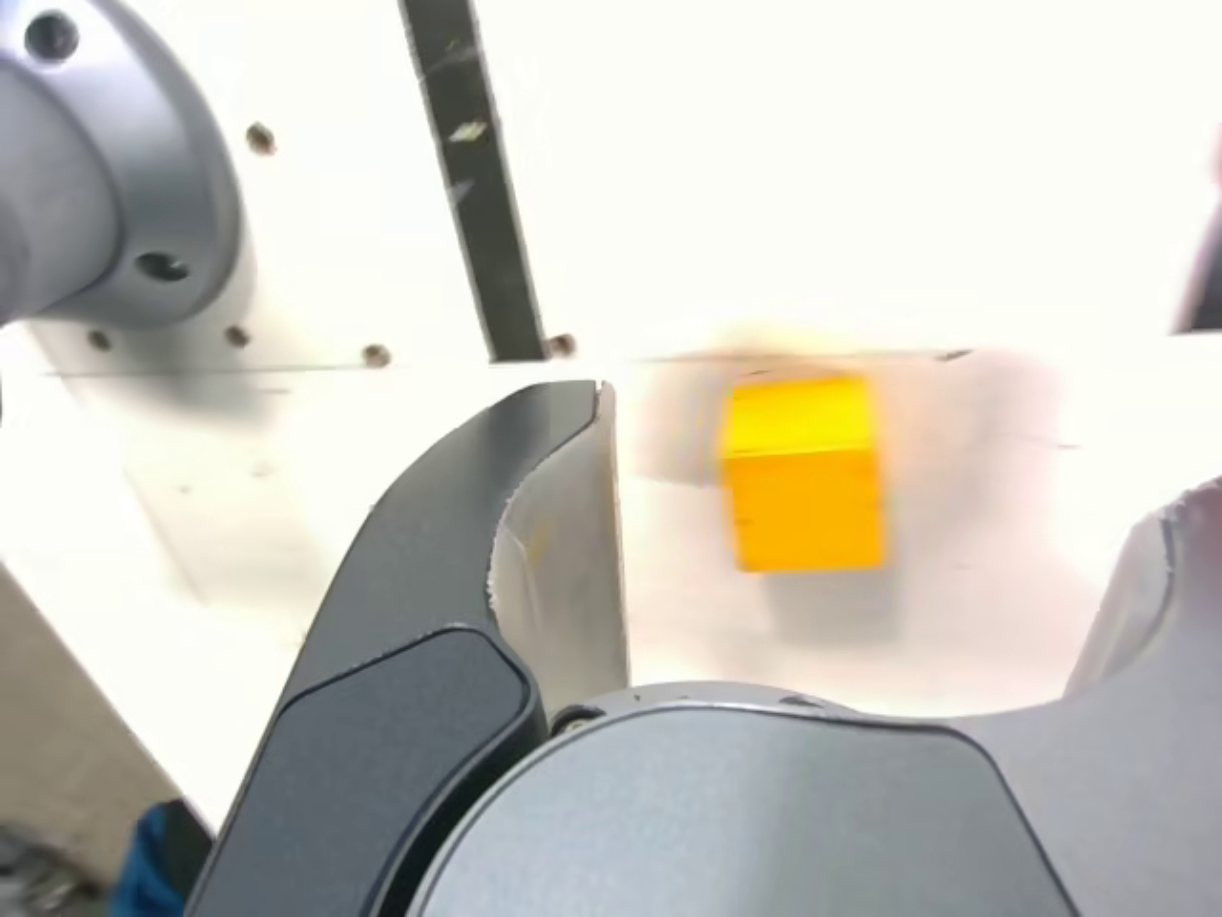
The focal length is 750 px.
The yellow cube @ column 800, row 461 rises 4.0 centimetres from the table.
